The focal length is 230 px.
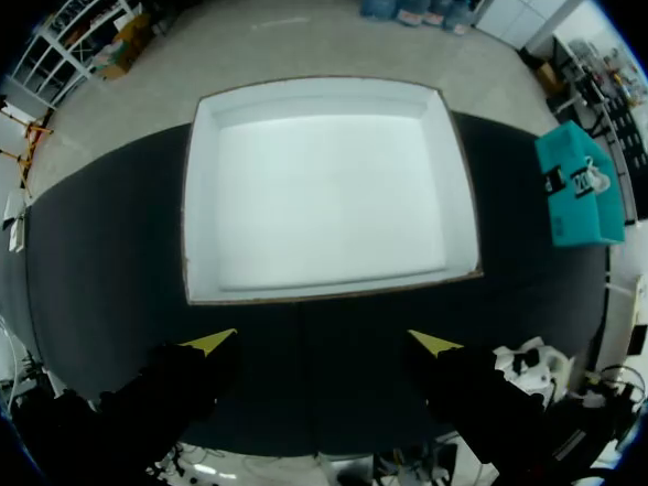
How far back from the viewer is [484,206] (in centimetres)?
36.7

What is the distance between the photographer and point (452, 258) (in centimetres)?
33.1

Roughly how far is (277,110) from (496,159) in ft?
1.486

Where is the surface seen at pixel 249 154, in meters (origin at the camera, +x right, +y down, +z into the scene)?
(-0.124, -0.148, 0.357)

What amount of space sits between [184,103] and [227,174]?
0.241 meters

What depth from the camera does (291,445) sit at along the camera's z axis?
1.059 feet

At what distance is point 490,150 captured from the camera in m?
0.378

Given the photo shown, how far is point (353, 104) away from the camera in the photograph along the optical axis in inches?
13.30

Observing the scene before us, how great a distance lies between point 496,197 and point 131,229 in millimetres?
728

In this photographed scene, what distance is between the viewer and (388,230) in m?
0.356

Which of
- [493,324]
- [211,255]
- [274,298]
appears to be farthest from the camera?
[493,324]

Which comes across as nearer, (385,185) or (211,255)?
(211,255)

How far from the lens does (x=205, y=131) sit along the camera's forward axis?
0.966ft

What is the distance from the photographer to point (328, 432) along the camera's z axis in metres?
0.328

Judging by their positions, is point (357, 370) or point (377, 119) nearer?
point (357, 370)

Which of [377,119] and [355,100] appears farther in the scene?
[377,119]

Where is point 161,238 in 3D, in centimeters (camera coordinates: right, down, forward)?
(-29.0, -0.9, 34.3)

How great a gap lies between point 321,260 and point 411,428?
1.271ft

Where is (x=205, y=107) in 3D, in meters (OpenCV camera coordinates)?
(-0.182, -0.209, 0.280)

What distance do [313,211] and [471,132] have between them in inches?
14.76

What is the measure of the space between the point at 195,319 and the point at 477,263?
438mm

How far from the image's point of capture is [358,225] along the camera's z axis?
355mm

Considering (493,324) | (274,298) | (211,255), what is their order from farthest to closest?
(493,324) → (211,255) → (274,298)
